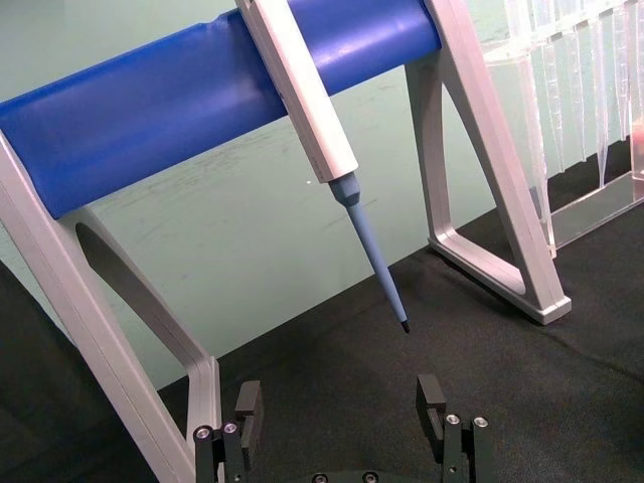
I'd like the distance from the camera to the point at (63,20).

approx. 52.1 centimeters

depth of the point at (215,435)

approx. 15.3 centimeters

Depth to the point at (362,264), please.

approx. 79.2 centimeters

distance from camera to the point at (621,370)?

approx. 25.1 centimeters

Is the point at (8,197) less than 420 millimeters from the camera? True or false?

true

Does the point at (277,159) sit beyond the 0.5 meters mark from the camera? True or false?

true

